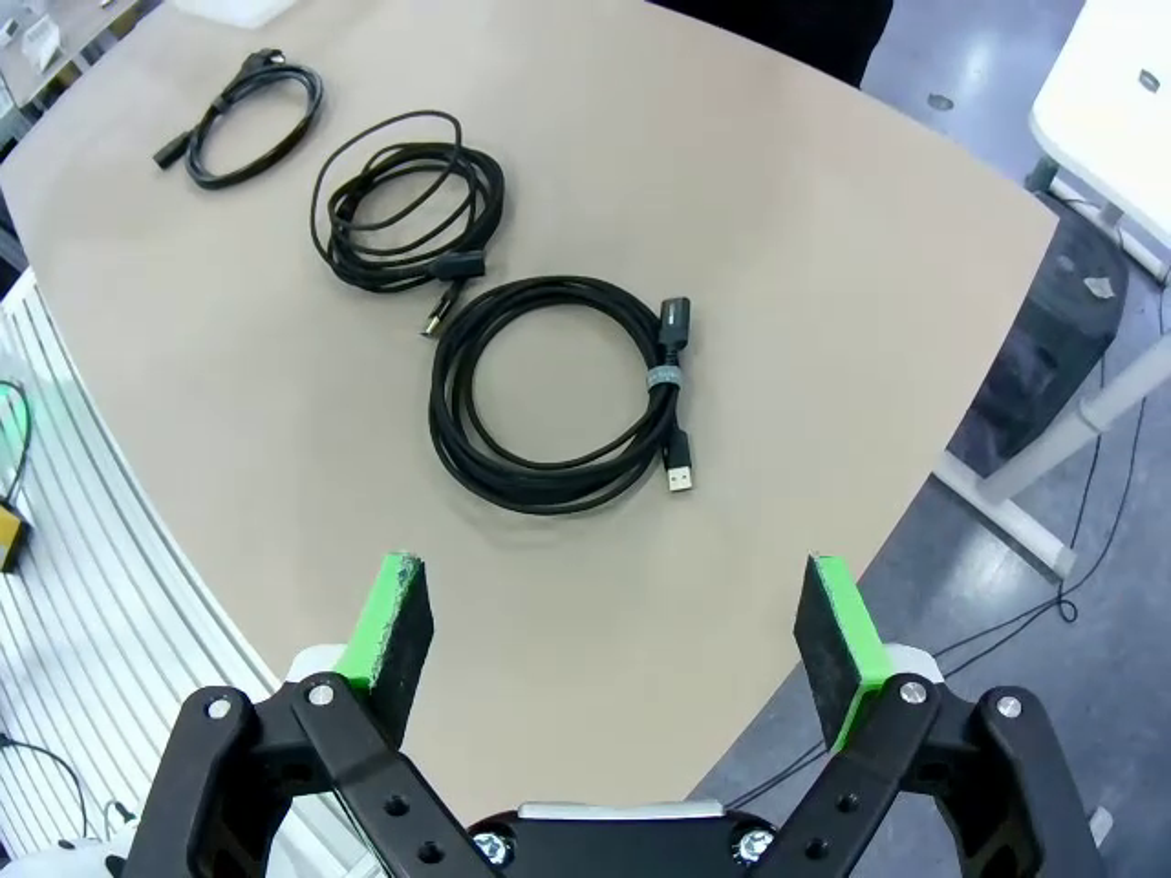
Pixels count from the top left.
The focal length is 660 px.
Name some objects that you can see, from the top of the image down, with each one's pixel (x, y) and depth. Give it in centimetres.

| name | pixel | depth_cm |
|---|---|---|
| coiled black cable | [262, 68] | 53.0 |
| coiled black cable | [454, 251] | 42.5 |
| white table | [853, 277] | 39.5 |
| coiled black cable | [461, 443] | 36.8 |
| white table | [107, 628] | 53.4 |

